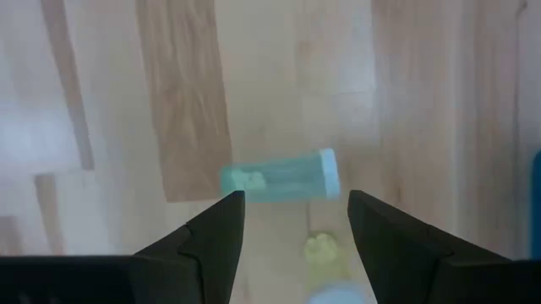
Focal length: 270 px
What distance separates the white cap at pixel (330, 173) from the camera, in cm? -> 16.5 cm
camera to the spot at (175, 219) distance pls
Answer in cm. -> 17.6 cm
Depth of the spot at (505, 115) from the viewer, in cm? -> 15.4 cm
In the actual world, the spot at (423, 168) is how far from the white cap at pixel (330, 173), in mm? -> 55 mm
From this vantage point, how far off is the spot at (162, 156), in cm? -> 17.2 cm
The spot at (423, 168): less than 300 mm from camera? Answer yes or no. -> yes
